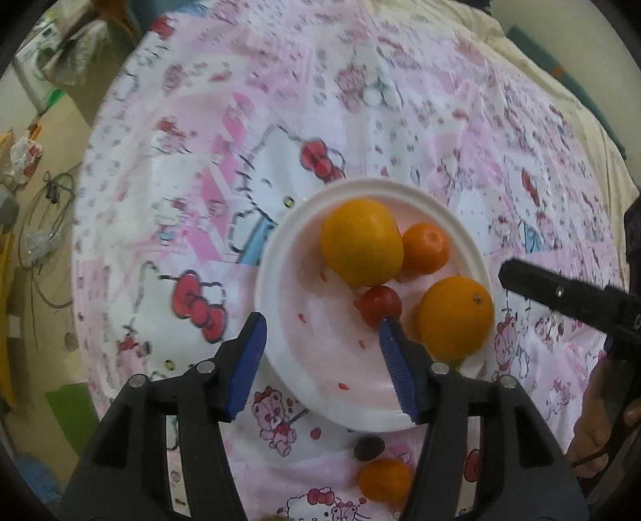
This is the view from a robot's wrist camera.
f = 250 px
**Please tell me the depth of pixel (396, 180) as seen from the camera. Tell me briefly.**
About 0.20 metres.

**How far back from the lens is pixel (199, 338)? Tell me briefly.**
I'd estimate 0.14 metres.

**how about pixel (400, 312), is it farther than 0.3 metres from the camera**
no

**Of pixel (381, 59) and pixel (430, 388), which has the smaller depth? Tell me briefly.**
Pixel (430, 388) is closest.

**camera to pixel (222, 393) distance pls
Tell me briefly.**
Around 0.06 metres.

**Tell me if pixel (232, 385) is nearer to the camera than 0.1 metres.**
yes

